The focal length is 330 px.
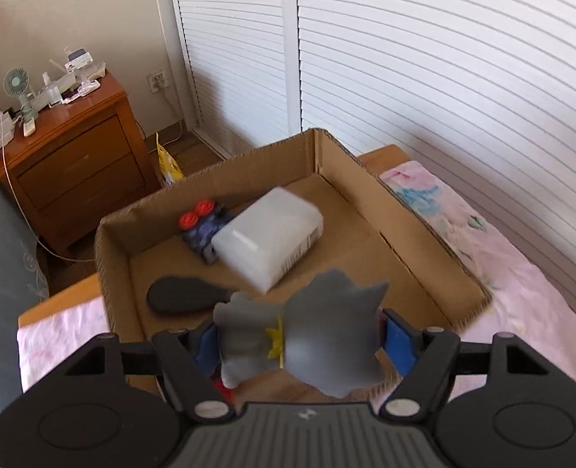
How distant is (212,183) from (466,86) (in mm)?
359

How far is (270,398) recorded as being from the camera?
221 mm

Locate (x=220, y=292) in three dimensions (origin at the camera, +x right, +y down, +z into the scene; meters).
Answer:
(-0.059, 0.050, 0.272)

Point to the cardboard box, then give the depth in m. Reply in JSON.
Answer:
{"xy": [433, 249], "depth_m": 0.235}

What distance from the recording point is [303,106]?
27.69 inches

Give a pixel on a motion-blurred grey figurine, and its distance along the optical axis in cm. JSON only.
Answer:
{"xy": [306, 332], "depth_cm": 11.9}

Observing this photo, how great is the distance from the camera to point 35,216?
802 millimetres

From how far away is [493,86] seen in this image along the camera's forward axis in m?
0.33

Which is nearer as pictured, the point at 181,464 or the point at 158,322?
the point at 181,464

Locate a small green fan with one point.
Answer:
(18, 86)

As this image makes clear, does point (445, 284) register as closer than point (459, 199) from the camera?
Yes

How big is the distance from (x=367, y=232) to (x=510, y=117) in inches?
10.42

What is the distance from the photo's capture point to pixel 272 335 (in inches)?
4.90

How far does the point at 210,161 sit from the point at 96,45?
707 millimetres

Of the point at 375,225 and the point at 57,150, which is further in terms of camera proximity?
the point at 57,150

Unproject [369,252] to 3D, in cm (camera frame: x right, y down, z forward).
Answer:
(7.6, 1.8, 29.7)

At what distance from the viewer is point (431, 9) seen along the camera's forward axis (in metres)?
0.33

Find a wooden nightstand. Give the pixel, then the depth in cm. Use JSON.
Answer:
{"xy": [73, 149], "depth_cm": 79.1}

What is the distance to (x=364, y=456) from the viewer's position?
45 millimetres

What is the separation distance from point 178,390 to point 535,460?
76mm

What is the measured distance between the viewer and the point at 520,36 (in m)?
0.26
